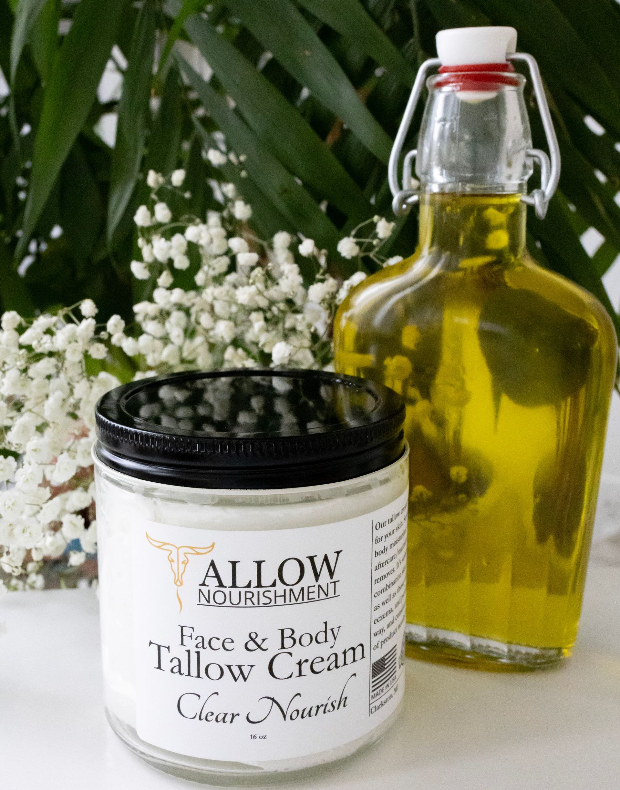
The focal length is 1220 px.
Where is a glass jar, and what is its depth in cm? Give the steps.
Position in the image: (250, 570)
Endpoints: (250, 782), (253, 371)
Apparent size = √((253 - 250)² + (782 - 371)²) = 411 px
Actual size ≈ 12.1 cm
Depth = focal length × actual size / apparent size = 1220 × 12.1 / 411 = 35.9 cm
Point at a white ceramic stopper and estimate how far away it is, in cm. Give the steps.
Position in the image: (475, 45)
Endpoints: (437, 48), (516, 42)
Apparent size = √((516 - 437)² + (48 - 42)²) = 79 px
Actual size ≈ 2.6 cm
Depth = focal length × actual size / apparent size = 1220 × 2.6 / 79 = 40.2 cm
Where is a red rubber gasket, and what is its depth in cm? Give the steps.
Position in the image: (477, 76)
Endpoints: (435, 81), (516, 76)
Apparent size = √((516 - 435)² + (81 - 76)²) = 81 px
Actual size ≈ 2.6 cm
Depth = focal length × actual size / apparent size = 1220 × 2.6 / 81 = 39.2 cm
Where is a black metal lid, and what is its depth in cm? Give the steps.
Position in the image: (250, 429)
Endpoints: (98, 431), (401, 426)
Apparent size = √((401 - 98)² + (431 - 426)²) = 303 px
Actual size ≈ 9.0 cm
Depth = focal length × actual size / apparent size = 1220 × 9.0 / 303 = 36.2 cm
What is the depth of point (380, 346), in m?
0.428
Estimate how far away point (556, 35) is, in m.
0.464
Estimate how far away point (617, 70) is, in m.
0.482
